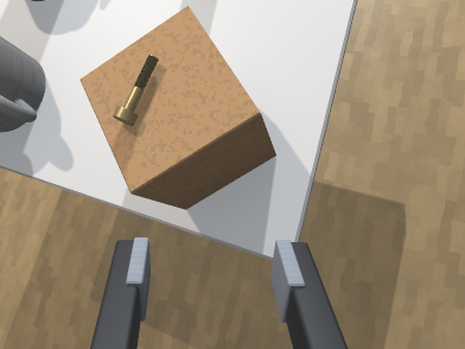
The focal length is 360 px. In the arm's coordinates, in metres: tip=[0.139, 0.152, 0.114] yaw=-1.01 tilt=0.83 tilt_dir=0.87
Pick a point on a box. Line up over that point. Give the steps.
Box: pixel (178, 115)
Where the gripper would land if it went straight down: (249, 252)
Gap right in the image ≈ -0.019 m
Gap up in the image ≈ 0.065 m
Image right, in the arm's axes = (cos(yaw), sin(yaw)) = (cos(-1.01), sin(-1.01)) = (0.532, -0.847)
Image up, in the arm's axes = (-sin(yaw), cos(yaw)) = (0.847, 0.532)
Move = gap right × image right + gap up × image up = -0.019 × (0.532, -0.847) + 0.065 × (0.847, 0.532) = (0.045, 0.051) m
Goal = tip + move = (0.139, 0.152) + (0.045, 0.051) = (0.184, 0.203) m
Length of the move = √(0.045² + 0.051²) = 0.068 m
Lined up already (within 0.02 m)? 0.068 ≥ 0.02, so no
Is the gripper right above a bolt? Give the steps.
Bolt: pixel (135, 94)
Where the gripper would land if it went straight down: (249, 252)
Gap right in the image ≈ -0.039 m
Gap up in the image ≈ 0.075 m
Image right, in the arm's axes = (cos(yaw), sin(yaw)) = (cos(-1.01), sin(-1.01)) = (0.532, -0.847)
Image up, in the arm's axes = (-sin(yaw), cos(yaw)) = (0.847, 0.532)
Move = gap right × image right + gap up × image up = -0.039 × (0.532, -0.847) + 0.075 × (0.847, 0.532) = (0.043, 0.073) m
Goal = tip + move = (0.139, 0.152) + (0.043, 0.073) = (0.182, 0.225) m
Length of the move = √(0.043² + 0.073²) = 0.085 m
Lined up (within 0.02 m)? 0.085 ≥ 0.02, so no
